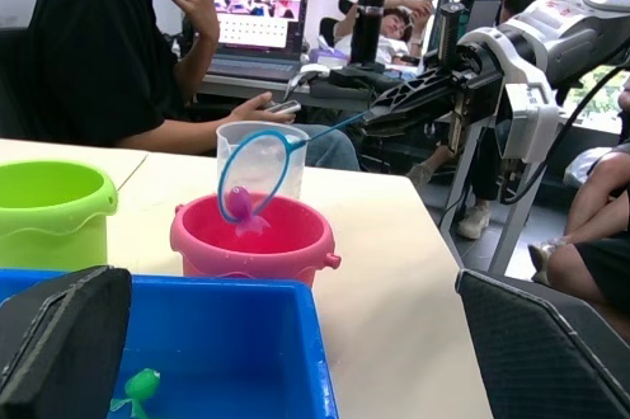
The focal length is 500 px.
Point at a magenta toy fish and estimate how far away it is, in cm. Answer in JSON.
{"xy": [238, 199], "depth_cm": 37.8}
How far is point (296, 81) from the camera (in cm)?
121.0
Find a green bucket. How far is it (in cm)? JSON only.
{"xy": [34, 215], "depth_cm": 34.1}
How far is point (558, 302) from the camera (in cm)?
7.5
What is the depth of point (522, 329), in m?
0.078
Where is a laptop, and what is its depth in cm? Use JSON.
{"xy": [263, 18], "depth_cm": 140.6}
